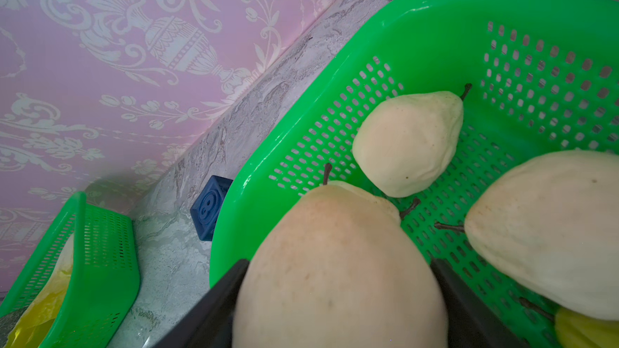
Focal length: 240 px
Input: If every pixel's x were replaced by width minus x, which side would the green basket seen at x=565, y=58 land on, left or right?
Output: Left
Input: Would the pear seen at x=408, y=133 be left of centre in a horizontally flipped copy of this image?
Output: Yes
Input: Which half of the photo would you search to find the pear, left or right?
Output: Right
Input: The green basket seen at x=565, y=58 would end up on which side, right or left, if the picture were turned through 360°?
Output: Right
